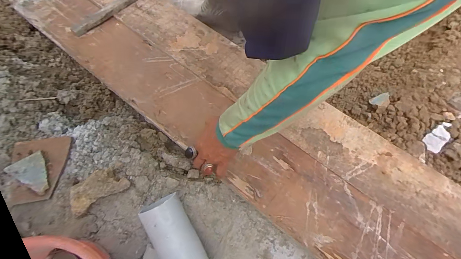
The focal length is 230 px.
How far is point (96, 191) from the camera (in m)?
0.539
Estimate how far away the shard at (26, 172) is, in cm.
56.7
